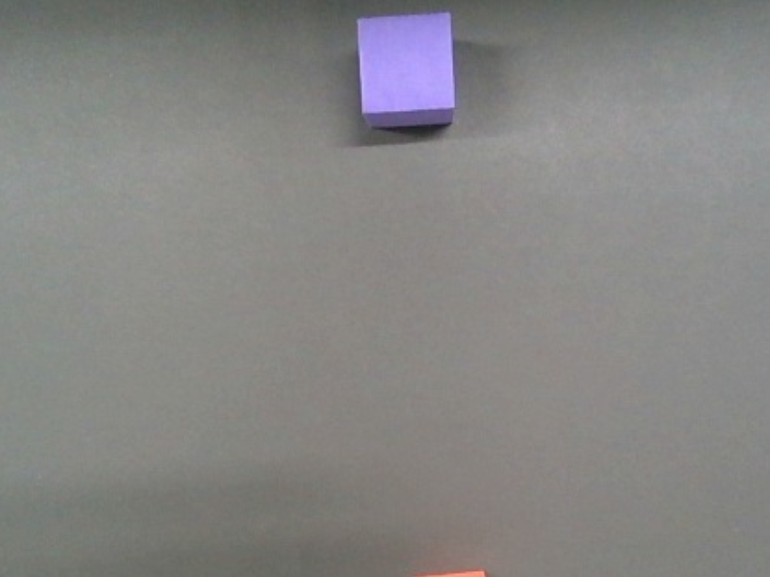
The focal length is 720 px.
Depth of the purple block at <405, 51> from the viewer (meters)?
approximately 0.468 m
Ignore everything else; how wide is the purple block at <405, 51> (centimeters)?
approximately 6.1 cm
